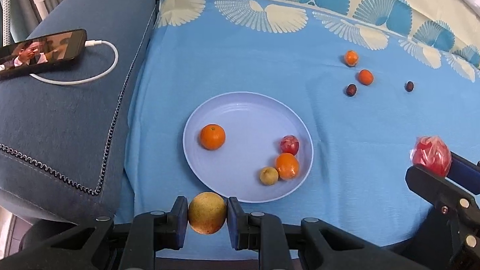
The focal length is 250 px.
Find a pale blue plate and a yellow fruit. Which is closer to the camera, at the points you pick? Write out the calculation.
Pale blue plate: at (255, 122), depth ≈ 40.2 cm
Yellow fruit: at (268, 174), depth ≈ 33.4 cm
Comparison: 33.4 < 40.2
Closer: yellow fruit
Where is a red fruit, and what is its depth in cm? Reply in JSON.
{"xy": [288, 143], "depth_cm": 36.0}
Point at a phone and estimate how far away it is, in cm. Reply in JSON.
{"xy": [46, 53], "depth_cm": 25.5}
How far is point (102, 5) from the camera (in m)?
0.38
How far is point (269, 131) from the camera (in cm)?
39.4
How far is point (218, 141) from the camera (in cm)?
36.2
